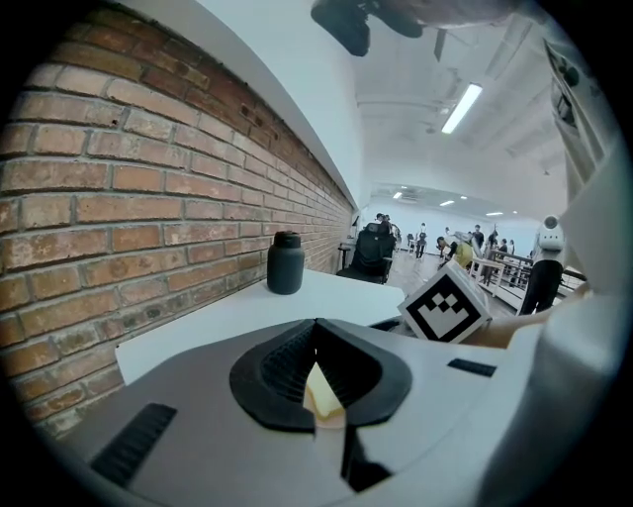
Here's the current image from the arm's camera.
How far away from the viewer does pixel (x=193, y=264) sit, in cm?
~32.4 cm.
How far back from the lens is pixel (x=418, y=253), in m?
~4.582 m.
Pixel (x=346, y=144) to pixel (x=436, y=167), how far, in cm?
~300.0 cm.
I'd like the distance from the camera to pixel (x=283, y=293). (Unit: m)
~0.513 m.
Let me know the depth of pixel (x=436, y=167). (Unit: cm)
~258.5 cm.
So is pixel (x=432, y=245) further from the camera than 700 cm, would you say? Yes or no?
No.
